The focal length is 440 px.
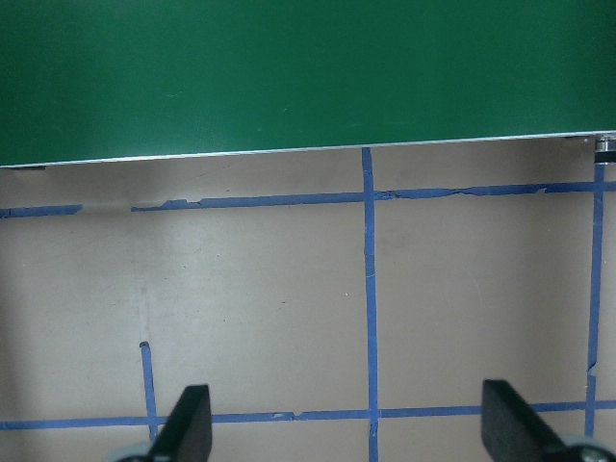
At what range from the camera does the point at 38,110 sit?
0.387 m

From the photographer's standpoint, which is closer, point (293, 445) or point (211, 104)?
point (211, 104)

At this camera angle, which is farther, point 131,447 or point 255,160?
point 131,447

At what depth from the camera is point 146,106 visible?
0.384 meters

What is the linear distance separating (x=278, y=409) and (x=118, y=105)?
35.0 cm

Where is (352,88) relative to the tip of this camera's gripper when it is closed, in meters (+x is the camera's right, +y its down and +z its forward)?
(0.022, -0.179, 0.218)

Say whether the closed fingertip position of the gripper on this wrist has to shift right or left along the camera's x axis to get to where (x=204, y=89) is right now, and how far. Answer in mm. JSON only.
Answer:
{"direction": "left", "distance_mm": 104}

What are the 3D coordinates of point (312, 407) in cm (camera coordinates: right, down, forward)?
(-0.1, 19.8, 49.0)

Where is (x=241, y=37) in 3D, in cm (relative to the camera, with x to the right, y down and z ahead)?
(-6.1, -16.2, 37.6)

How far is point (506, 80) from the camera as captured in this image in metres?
0.374

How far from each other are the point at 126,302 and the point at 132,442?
0.162 metres

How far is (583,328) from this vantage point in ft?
1.553

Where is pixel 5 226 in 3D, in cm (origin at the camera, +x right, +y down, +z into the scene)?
(-32.8, -0.2, 47.1)

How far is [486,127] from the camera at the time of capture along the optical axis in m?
0.378

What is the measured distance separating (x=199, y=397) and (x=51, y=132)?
1.141ft

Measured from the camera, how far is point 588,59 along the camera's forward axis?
14.60 inches

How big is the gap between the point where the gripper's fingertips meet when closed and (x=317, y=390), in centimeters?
34.8

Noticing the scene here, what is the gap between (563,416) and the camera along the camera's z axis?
486mm

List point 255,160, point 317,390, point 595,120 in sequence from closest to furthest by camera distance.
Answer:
point 595,120 < point 255,160 < point 317,390

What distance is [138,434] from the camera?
0.497 metres

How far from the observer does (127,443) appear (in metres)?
0.499

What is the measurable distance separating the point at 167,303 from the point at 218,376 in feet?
0.321

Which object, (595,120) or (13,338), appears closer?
(595,120)

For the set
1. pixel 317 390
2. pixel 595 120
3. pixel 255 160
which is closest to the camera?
pixel 595 120

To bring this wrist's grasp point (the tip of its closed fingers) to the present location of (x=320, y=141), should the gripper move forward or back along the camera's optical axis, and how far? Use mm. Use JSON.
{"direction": "forward", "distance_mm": 222}

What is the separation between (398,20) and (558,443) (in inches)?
13.58

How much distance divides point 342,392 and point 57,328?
0.319 metres
